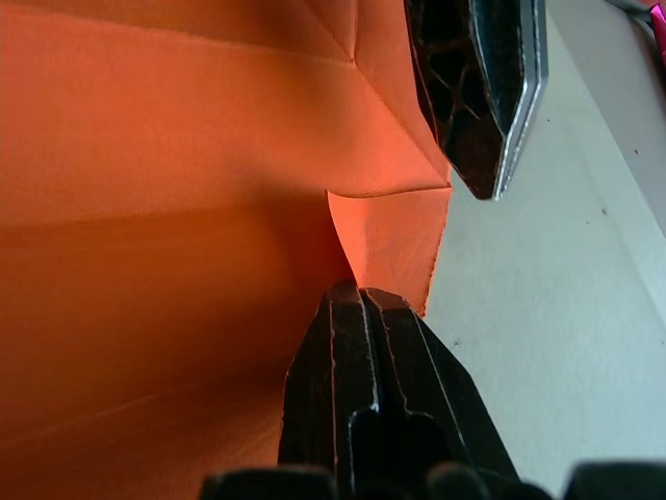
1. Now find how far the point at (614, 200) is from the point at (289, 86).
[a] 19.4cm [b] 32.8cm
a
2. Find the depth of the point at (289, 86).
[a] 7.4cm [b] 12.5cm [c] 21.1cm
b
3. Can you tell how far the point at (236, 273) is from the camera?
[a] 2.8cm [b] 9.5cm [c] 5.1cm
b
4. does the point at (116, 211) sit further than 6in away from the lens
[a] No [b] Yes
a
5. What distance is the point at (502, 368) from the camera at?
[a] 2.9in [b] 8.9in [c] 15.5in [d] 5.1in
d
